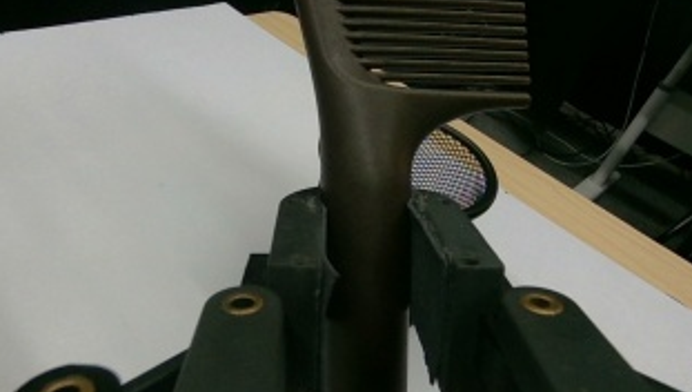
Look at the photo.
### how far away is the surface at (348,148) from the camera in this shot
Around 0.083 m.

### distance camera the surface at (646,43)
1.569 m, roughly.

### For this image, determine the depth of the surface at (368,277).
Roughly 0.085 m from the viewpoint.

